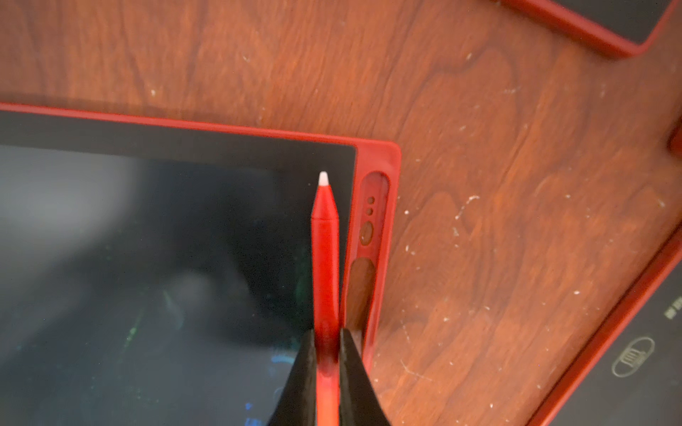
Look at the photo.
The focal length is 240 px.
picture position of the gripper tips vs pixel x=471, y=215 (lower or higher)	Lower
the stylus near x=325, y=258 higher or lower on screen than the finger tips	Higher
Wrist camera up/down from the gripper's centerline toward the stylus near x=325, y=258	Up
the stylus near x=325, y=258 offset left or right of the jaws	Left: 0.3 cm
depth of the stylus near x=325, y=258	7.8 cm
